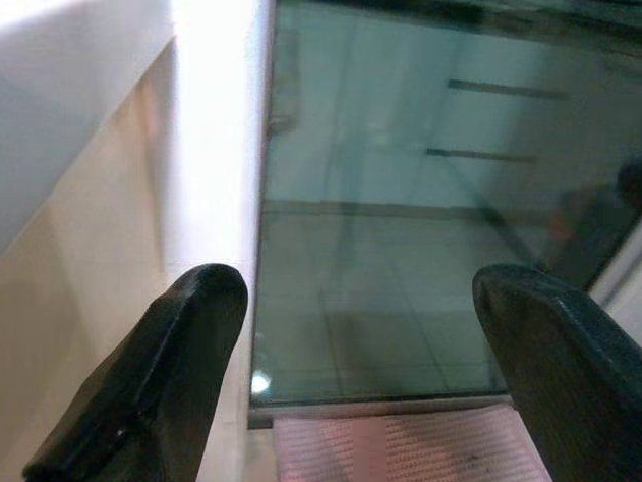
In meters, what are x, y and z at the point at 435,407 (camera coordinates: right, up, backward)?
(0.244, -0.352, -0.872)

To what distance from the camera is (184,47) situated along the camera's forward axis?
0.740 feet

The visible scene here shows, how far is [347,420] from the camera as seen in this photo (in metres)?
0.840

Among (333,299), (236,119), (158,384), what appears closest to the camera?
(158,384)

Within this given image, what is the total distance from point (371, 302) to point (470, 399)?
321 millimetres

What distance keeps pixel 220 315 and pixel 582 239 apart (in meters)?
0.945

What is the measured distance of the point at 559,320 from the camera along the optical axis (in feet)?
0.224

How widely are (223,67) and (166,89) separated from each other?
0.119 feet

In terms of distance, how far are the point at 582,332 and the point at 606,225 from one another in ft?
3.121

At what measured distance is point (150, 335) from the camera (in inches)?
2.62

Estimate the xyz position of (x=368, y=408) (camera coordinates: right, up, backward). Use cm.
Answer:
(9.9, -34.6, -85.3)

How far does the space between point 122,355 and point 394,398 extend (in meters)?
0.882

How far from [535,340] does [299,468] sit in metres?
0.808

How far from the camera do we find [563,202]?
825 millimetres

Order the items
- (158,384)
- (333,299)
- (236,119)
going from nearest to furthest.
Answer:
(158,384) → (236,119) → (333,299)

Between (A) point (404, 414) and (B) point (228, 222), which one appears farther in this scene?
(A) point (404, 414)

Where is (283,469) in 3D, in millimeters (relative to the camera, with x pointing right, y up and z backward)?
(-70, -423, -764)

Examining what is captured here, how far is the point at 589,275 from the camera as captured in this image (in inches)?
34.69

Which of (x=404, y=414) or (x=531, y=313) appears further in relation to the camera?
(x=404, y=414)

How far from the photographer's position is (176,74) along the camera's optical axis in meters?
0.238

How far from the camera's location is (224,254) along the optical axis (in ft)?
1.071

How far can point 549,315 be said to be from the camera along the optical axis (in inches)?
2.78

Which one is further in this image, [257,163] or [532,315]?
[257,163]
